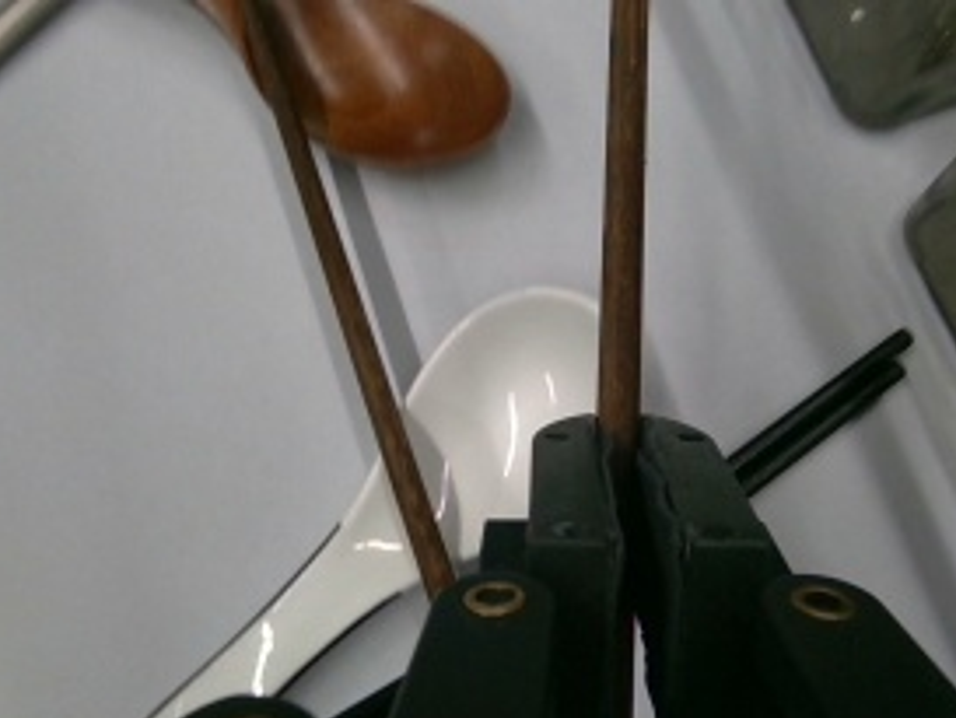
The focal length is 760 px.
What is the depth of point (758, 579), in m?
0.07
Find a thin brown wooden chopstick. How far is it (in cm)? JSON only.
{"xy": [411, 502], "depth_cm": 14.9}
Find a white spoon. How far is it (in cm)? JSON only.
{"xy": [506, 380], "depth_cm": 15.3}
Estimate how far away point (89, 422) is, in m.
0.17
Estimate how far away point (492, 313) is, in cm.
15.2
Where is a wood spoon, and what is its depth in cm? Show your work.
Location: (400, 78)
Endpoints: (295, 84), (506, 84)
Size in pixels = 506 - 295 = 211 px
Real size ~ 4.7 cm
Distance from the camera = focal length * real size / size in pixels = 760 * 4.7 / 211 = 16.9 cm
